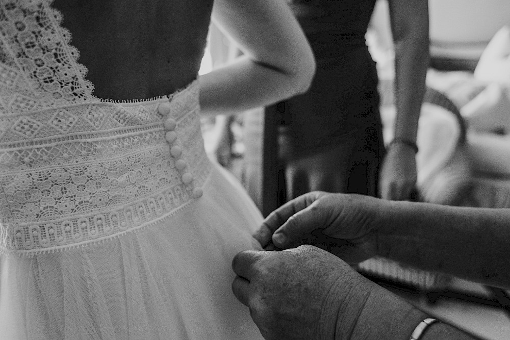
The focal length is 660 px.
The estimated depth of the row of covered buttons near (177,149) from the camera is 87.7 cm.
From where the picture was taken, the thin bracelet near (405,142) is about 150.4 cm away.
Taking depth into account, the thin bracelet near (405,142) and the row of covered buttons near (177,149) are 77.0 cm apart.
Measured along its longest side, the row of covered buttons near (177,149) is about 13.2 cm.
